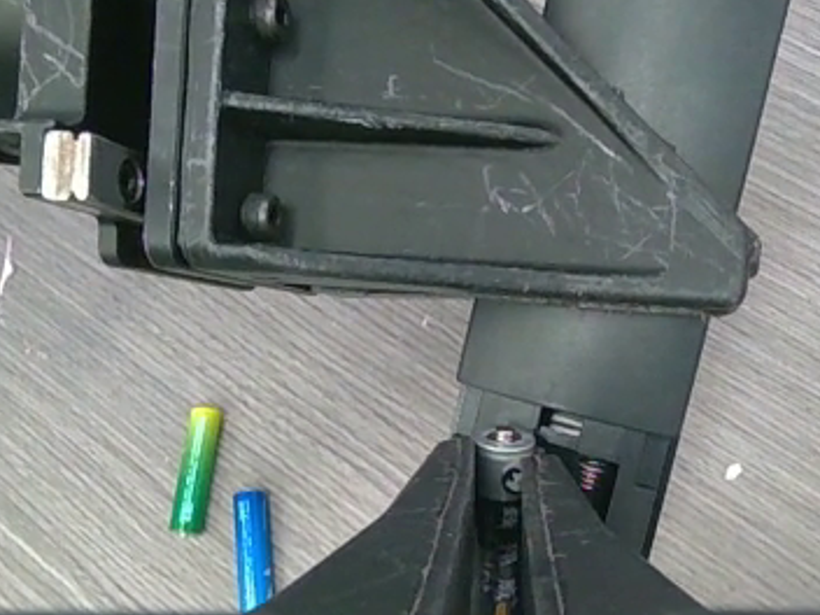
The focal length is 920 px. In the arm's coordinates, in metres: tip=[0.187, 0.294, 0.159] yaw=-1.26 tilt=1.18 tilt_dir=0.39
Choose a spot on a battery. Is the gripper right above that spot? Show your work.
Battery: pixel (502, 478)
Where the gripper would land: (494, 470)
Gap right in the image ≈ 0.003 m
Gap up in the image ≈ -0.003 m
Image right, in the arm's axes = (cos(yaw), sin(yaw)) = (cos(-1.26), sin(-1.26)) = (0.306, -0.952)
Image up, in the arm's axes = (-sin(yaw), cos(yaw)) = (0.952, 0.306)
Move = gap right × image right + gap up × image up = 0.003 × (0.306, -0.952) + (-0.003) × (0.952, 0.306) = (-0.002, -0.004) m
Target = tip + move = (0.187, 0.294) + (-0.002, -0.004) = (0.185, 0.290) m
Length of the move = √((-0.002)² + (-0.004)²) = 0.004 m
Lined up (within 0.02 m)? 0.004 < 0.02, so yes
